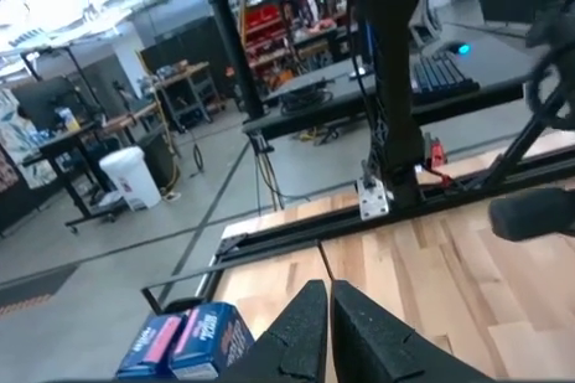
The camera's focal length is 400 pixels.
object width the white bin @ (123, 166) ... 37 centimeters
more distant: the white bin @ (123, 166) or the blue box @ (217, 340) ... the white bin
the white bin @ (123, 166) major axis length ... 66 centimeters
